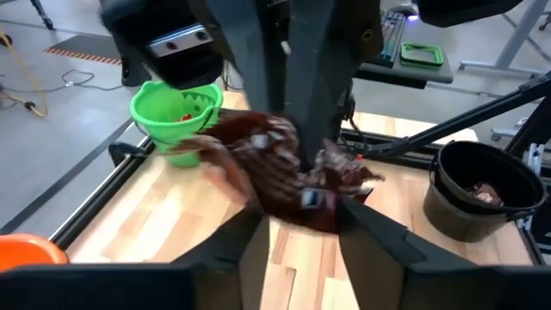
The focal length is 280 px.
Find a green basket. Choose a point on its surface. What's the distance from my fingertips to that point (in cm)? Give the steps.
Where the fingertips would meet: pixel (303, 206), depth ~ 11.0 cm
Green basket: pixel (161, 103), depth ~ 57.6 cm
Forward = object depth - fingertip depth = 57.6 - 11.0 = 46.6 cm
Right of the fingertips ~ -25.1 cm
Down from the fingertips ~ -13.1 cm
Distance = sqrt(forward**2 + right**2 + down**2) = sqrt(46.6**2 + (-25.1)**2 + (-13.1)**2) = 54.5 cm
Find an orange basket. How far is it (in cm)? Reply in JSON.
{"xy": [27, 249], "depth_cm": 30.6}
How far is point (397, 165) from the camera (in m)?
0.594
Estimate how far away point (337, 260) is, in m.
0.435
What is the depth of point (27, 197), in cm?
154.9
